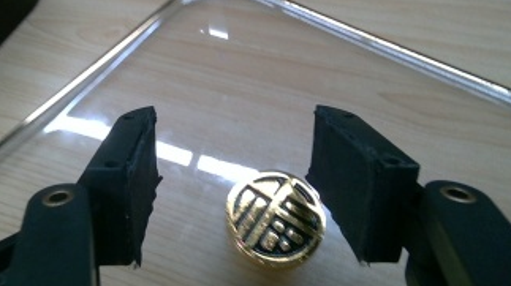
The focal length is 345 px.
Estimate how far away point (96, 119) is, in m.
0.18
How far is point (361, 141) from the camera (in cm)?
7.9
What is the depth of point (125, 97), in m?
0.19
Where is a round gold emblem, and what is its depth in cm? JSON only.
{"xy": [276, 216], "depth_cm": 12.8}
